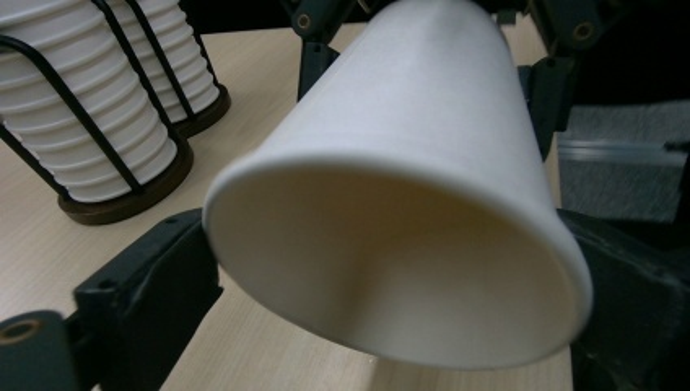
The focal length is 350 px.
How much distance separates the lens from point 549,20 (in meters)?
0.116

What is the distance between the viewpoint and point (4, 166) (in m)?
0.366

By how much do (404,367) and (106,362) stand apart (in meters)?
0.120

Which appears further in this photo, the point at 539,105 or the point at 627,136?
the point at 627,136

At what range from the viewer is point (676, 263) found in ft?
0.202

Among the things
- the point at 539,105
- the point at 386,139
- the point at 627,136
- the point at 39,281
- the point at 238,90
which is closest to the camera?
the point at 386,139

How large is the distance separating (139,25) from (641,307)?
0.336 m

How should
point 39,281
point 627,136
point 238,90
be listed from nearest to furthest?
point 39,281 → point 238,90 → point 627,136

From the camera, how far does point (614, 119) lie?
4.112ft

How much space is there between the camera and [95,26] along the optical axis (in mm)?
218

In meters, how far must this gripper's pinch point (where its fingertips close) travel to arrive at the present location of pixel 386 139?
0.061

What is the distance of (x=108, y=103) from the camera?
0.747 ft

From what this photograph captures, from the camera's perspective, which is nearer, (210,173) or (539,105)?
(539,105)

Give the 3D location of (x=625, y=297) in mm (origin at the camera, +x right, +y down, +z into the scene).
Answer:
(50, 18, 63)

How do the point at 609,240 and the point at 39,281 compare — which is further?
the point at 39,281

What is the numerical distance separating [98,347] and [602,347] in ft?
0.304

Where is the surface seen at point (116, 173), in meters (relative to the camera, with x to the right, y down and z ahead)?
(-0.160, -0.016, 0.246)

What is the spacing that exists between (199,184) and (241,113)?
104mm

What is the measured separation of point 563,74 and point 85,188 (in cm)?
29.3

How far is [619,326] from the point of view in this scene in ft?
0.210

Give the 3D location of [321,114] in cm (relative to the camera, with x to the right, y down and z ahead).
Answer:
(-0.4, -1.4, 6.3)

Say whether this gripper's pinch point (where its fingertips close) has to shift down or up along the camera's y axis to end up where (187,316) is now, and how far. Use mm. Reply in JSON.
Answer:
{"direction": "down", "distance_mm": 19}

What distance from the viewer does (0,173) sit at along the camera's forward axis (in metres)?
0.356

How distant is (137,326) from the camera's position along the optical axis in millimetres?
63

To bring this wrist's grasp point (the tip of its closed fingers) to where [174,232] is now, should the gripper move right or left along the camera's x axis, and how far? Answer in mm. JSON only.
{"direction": "left", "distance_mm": 47}

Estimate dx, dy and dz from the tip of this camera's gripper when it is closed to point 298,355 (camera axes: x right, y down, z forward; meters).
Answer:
(-0.031, 0.067, 0.049)
